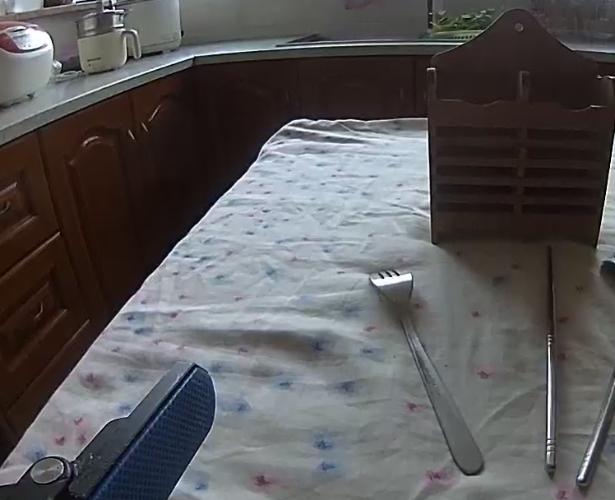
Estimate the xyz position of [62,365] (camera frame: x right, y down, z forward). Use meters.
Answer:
(-0.580, 0.267, 1.062)

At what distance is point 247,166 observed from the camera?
165.6cm

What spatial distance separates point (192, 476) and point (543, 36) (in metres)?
0.400

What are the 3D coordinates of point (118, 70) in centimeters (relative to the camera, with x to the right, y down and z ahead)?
(-59.9, -52.5, 141.3)

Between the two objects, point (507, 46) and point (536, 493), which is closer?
point (536, 493)

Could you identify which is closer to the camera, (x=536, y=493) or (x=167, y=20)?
(x=536, y=493)

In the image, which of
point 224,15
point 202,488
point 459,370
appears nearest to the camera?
point 202,488

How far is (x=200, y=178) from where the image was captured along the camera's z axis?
1.688m

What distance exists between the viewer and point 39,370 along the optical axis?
38.92 inches

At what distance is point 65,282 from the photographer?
1.077m

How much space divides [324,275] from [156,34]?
1.704 m

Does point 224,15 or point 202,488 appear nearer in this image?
point 202,488

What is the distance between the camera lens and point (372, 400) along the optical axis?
0.255 metres

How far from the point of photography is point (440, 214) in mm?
390

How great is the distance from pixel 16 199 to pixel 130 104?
1.516 ft

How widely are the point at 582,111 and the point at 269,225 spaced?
0.281 meters

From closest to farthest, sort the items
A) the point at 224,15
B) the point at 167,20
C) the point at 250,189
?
1. the point at 250,189
2. the point at 167,20
3. the point at 224,15

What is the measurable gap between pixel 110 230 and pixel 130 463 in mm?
1257

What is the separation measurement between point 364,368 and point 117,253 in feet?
3.703

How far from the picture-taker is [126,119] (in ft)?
4.118

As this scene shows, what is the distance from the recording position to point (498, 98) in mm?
386

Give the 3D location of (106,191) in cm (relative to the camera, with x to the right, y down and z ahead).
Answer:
(-51.5, -13.8, 121.2)

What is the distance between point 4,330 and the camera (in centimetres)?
89.2
